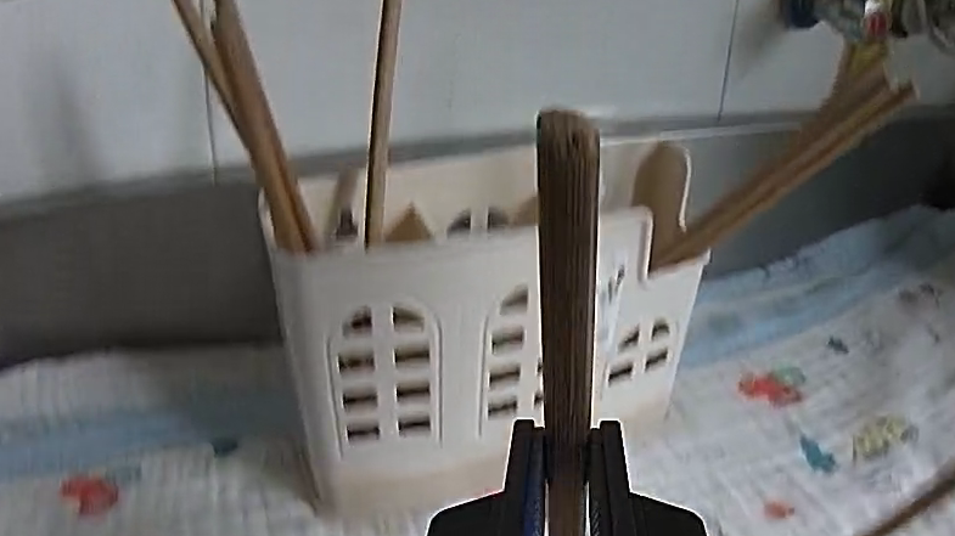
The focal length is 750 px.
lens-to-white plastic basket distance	11.5 in.
